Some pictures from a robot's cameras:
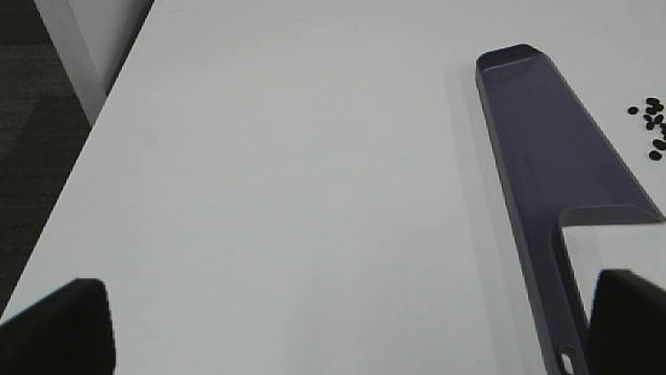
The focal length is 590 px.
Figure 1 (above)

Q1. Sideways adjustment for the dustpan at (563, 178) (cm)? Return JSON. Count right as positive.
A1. {"right_cm": 16.9}

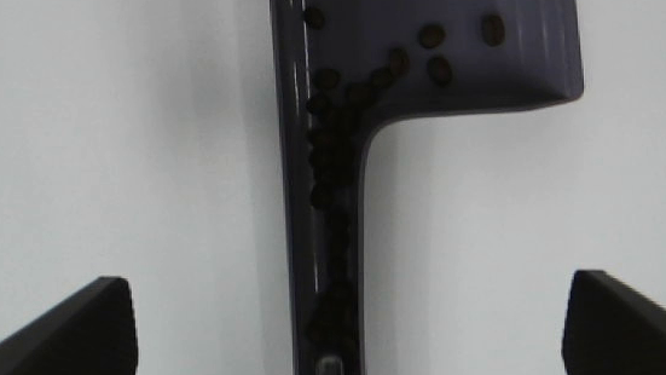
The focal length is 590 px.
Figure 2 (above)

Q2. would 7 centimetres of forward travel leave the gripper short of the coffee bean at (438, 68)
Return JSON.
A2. {"answer": true}

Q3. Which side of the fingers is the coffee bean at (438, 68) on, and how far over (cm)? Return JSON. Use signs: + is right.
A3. {"right_cm": 3.5}

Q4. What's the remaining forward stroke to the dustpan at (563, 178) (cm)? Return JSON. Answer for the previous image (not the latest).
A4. {"answer_cm": 32.0}

